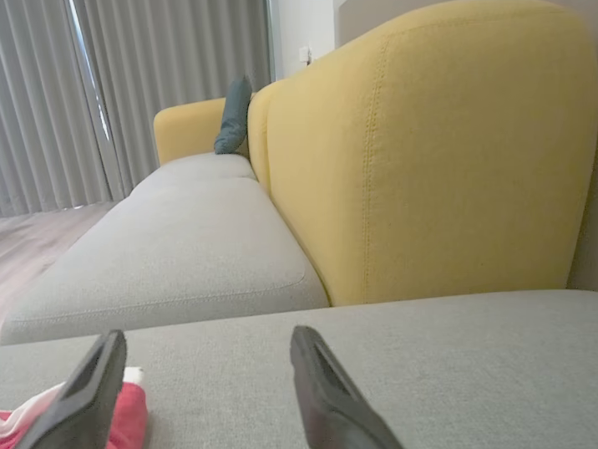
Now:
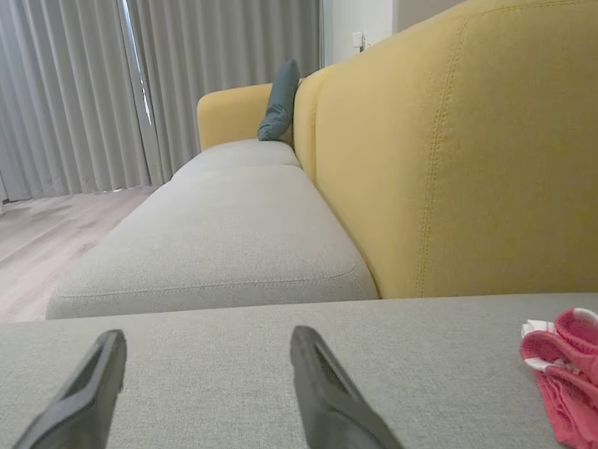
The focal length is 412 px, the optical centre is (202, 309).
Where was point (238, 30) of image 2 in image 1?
[190, 47]
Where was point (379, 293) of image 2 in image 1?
[329, 301]
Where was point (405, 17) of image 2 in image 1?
[346, 33]
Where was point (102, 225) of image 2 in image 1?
[63, 243]
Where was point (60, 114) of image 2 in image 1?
[16, 133]
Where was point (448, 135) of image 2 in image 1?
[379, 148]
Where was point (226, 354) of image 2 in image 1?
[172, 373]
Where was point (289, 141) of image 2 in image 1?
[245, 154]
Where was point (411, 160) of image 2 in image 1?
[347, 173]
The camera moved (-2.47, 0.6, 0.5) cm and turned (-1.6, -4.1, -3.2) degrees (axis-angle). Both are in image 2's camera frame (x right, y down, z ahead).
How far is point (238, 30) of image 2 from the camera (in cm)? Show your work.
In image 1: (190, 47)
Lens distortion: small
Corrected for the turn = (190, 47) rotated by (1.6, 4.1, 3.2) degrees = (235, 31)
Shift in x = 235 - 238 = -3 px, too small to triangulate
Depth by eye ≈ 322.8 cm
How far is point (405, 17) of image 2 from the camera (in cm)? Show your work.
In image 1: (346, 33)
Lens distortion: too large to triangulate
Depth by eye ≈ 139.4 cm
